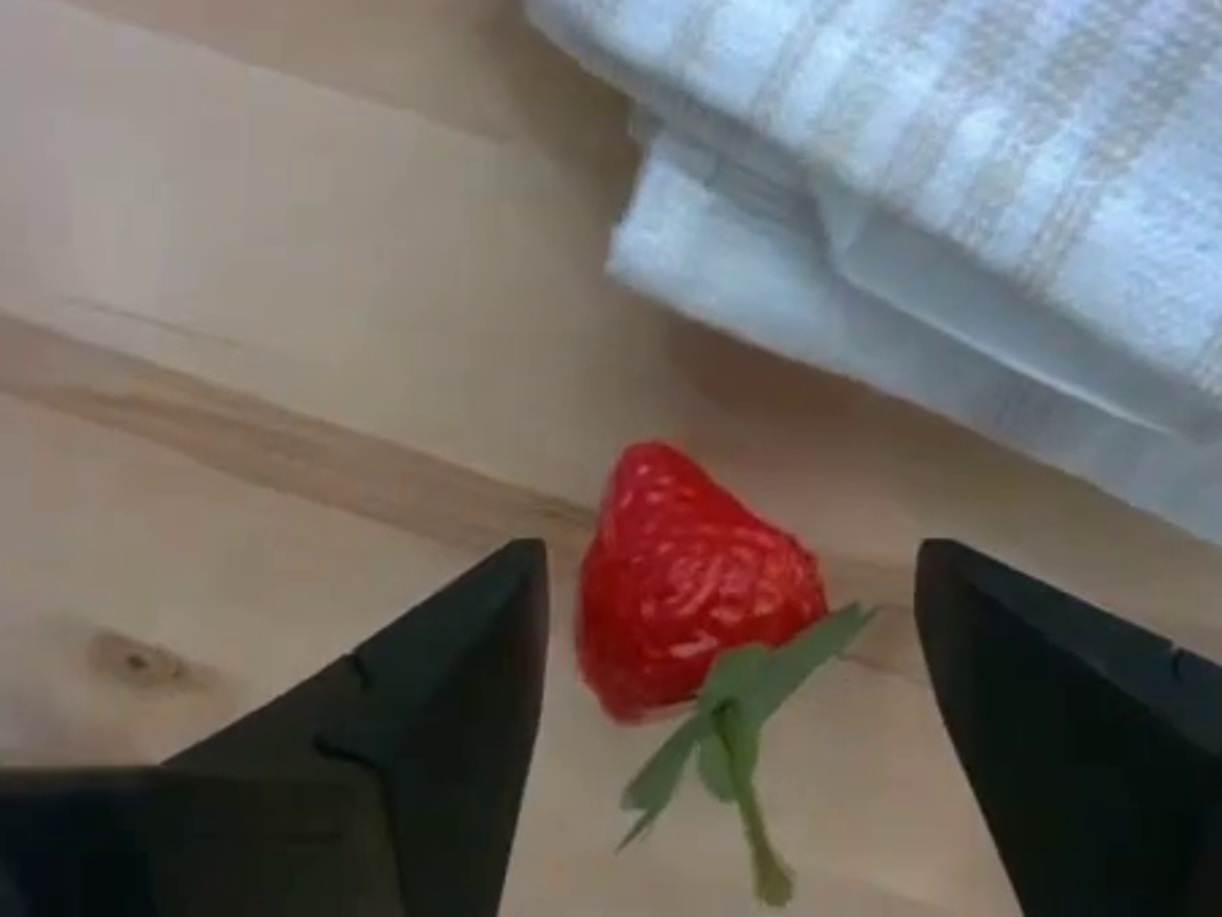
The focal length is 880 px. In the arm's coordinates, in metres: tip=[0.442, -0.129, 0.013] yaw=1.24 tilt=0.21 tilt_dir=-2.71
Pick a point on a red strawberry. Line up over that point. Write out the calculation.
Red strawberry: at (696, 577)
Going straight down, the gripper lands at: (755, 576)
Gap right in the image ≈ -0.007 m
Gap up in the image ≈ 0.002 m
Image right, in the arm's axes = (cos(yaw), sin(yaw)) = (cos(1.24), sin(1.24)) = (0.325, 0.946)
Image up, in the arm's axes = (-sin(yaw), cos(yaw)) = (-0.946, 0.325)
Move = gap right * image right + gap up * image up = -0.007 * (0.325, 0.946) + 0.002 * (-0.946, 0.325) = (-0.004, -0.006) m
Goal = tip + move = (0.442, -0.129) + (-0.004, -0.006) = (0.438, -0.135) m
Distance to move = sqrt((-0.004)^2 + (-0.006)^2) = 0.007 m
Lined up before the move (within 0.02 m)? 0.007 < 0.02, so yes
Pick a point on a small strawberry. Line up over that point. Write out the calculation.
Small strawberry: at (709, 631)
Going straight down, the gripper lands at: (755, 576)
Gap right in the image ≈ -0.005 m
Gap up in the image ≈ -0.003 m
Image right, in the arm's axes = (cos(yaw), sin(yaw)) = (cos(1.24), sin(1.24)) = (0.325, 0.946)
Image up, in the arm's axes = (-sin(yaw), cos(yaw)) = (-0.946, 0.325)
Move = gap right * image right + gap up * image up = -0.005 * (0.325, 0.946) + (-0.003) * (-0.946, 0.325) = (0.001, -0.006) m
Goal = tip + move = (0.442, -0.129) + (0.001, -0.006) = (0.443, -0.135) m
Distance to move = sqrt(0.001^2 + (-0.006)^2) = 0.006 m
Lined up before the move (within 0.02 m)? 0.006 < 0.02, so yes
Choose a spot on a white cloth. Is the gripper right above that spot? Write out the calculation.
White cloth: at (1098, 187)
Going straight down, the gripper lands at: (755, 576)
Gap right in the image ≈ 0.034 m
Gap up in the image ≈ 0.046 m
Image right, in the arm's axes = (cos(yaw), sin(yaw)) = (cos(1.24), sin(1.24)) = (0.325, 0.946)
Image up, in the arm's axes = (-sin(yaw), cos(yaw)) = (-0.946, 0.325)
Move = gap right * image right + gap up * image up = 0.034 * (0.325, 0.946) + 0.046 * (-0.946, 0.325) = (-0.032, 0.047) m
Goal = tip + move = (0.442, -0.129) + (-0.032, 0.047) = (0.410, -0.082) m
Distance to move = sqrt((-0.032)^2 + 0.047^2) = 0.057 m
Lined up (within 0.02 m)? 0.057 >= 0.02, so no
